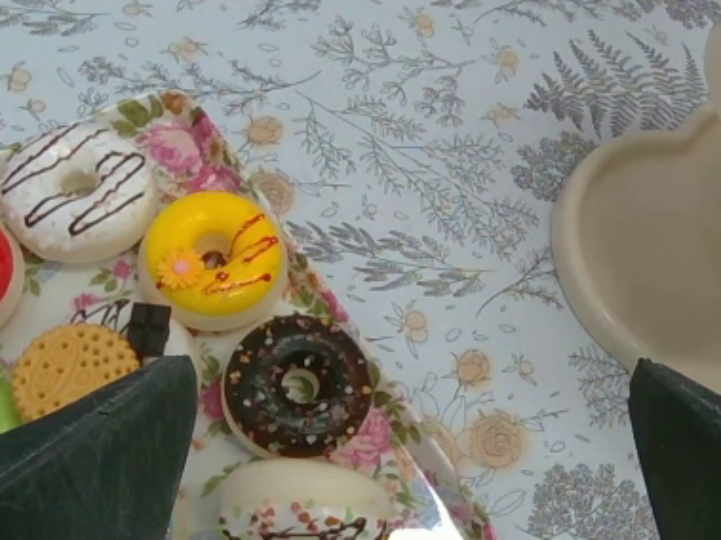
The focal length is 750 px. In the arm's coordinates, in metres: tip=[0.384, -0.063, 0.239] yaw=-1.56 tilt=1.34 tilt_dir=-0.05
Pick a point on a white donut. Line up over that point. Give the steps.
White donut: at (78, 191)
Spot straight below the gripper: (315, 502)
Gap right in the image ~ -0.116 m
Gap up in the image ~ 0.145 m
Image right, in the arm's axes = (cos(yaw), sin(yaw)) = (cos(-1.56), sin(-1.56)) = (0.011, -1.000)
Image up, in the arm's axes = (-sin(yaw), cos(yaw)) = (1.000, 0.011)
Move = gap right * image right + gap up * image up = -0.116 * (0.011, -1.000) + 0.145 * (1.000, 0.011) = (0.144, 0.118) m
Target = tip + move = (0.384, -0.063) + (0.144, 0.118) = (0.528, 0.055) m
Distance to move = sqrt(0.144**2 + 0.118**2) = 0.186 m
Lined up to begin with (within 0.02 m)? 0.186 >= 0.02, so no
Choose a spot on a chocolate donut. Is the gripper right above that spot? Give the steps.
Chocolate donut: at (276, 424)
Spot straight below the gripper: (315, 502)
Gap right in the image ~ -0.015 m
Gap up in the image ~ 0.037 m
Image right, in the arm's axes = (cos(yaw), sin(yaw)) = (cos(-1.56), sin(-1.56)) = (0.011, -1.000)
Image up, in the arm's axes = (-sin(yaw), cos(yaw)) = (1.000, 0.011)
Move = gap right * image right + gap up * image up = -0.015 * (0.011, -1.000) + 0.037 * (1.000, 0.011) = (0.037, 0.015) m
Target = tip + move = (0.384, -0.063) + (0.037, 0.015) = (0.421, -0.048) m
Distance to move = sqrt(0.037**2 + 0.015**2) = 0.040 m
Lined up (within 0.02 m)? 0.040 >= 0.02, so no
